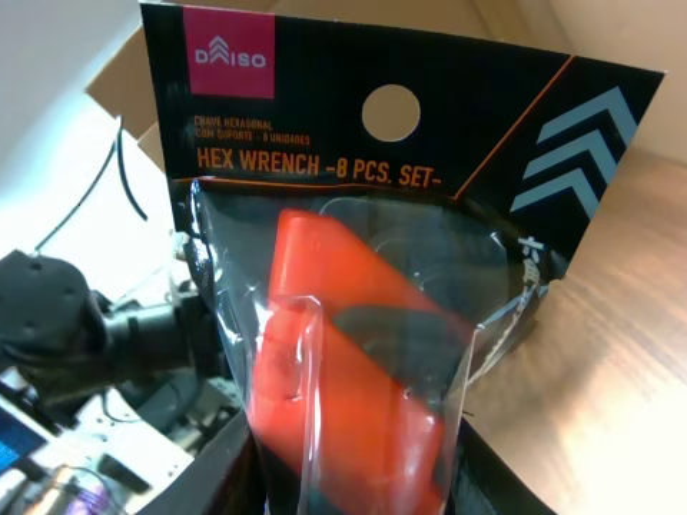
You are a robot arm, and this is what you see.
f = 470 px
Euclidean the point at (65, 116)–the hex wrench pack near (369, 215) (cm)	285.9
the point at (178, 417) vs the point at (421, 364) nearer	point at (421, 364)
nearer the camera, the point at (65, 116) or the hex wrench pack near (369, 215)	hex wrench pack near (369, 215)
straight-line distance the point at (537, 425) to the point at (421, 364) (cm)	55.2
